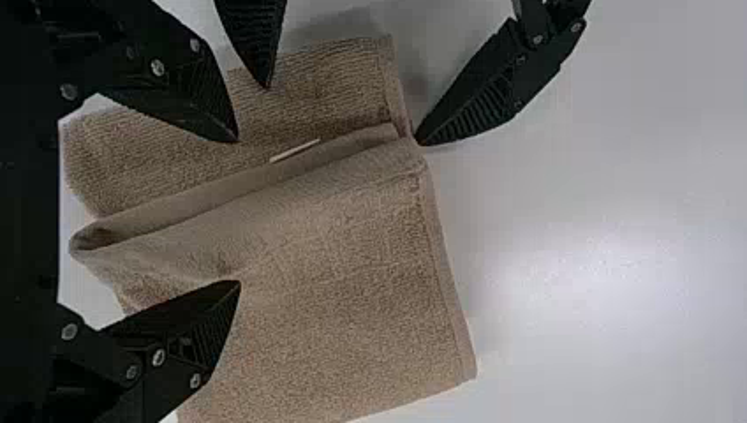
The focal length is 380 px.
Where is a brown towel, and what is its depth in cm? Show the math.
Pixel: (312, 226)
Endpoints: (120, 297), (434, 203)
Span in the image = √((434 - 120)² + (297 - 203)²) = 328 px
Real span ≈ 20.2 cm
Depth = focal length × real span / span in the image = 380 × 20.2 / 328 = 23.4 cm
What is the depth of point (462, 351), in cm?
25.3
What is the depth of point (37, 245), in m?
0.092
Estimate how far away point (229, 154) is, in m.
0.223
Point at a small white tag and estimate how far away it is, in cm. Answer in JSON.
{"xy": [309, 145], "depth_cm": 22.4}
